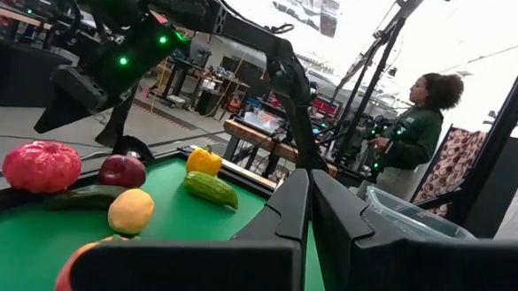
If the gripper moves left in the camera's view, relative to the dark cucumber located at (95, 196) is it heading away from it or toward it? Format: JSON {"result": "toward it"}
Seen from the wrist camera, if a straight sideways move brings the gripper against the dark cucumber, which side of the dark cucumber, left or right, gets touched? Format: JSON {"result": "right"}
